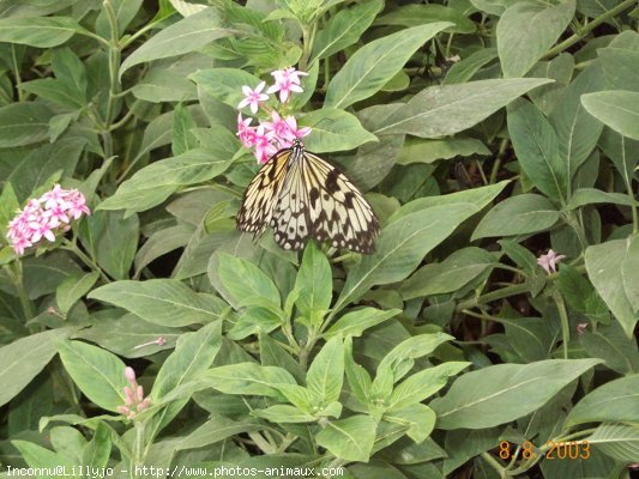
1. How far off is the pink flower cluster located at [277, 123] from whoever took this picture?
Close to 32.8 in.
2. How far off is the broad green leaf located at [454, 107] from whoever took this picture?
Close to 34.4 in.
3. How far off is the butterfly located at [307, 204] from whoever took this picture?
Close to 32.2 in.
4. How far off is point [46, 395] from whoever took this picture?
Close to 40.5 in.
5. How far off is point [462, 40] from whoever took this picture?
Close to 44.8 in.
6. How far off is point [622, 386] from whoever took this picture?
Close to 32.2 in.
